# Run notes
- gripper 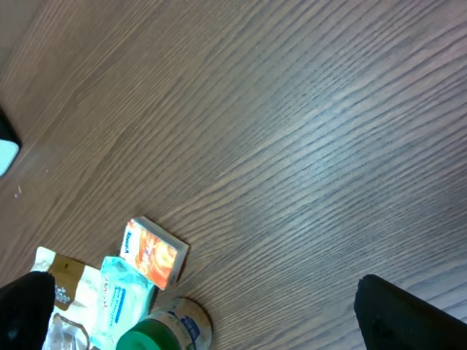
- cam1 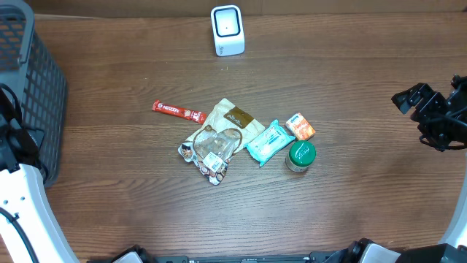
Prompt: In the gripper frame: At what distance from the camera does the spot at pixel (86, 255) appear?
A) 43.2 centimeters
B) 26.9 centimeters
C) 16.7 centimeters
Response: A) 43.2 centimeters

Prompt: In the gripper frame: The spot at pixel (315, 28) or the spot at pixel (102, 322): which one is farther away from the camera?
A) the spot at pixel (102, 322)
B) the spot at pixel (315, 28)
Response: A) the spot at pixel (102, 322)

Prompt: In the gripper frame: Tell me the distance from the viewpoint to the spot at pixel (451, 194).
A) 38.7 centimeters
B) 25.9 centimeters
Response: B) 25.9 centimeters

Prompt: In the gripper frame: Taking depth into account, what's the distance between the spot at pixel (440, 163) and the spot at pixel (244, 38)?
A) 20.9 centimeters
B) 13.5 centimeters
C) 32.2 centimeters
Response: A) 20.9 centimeters

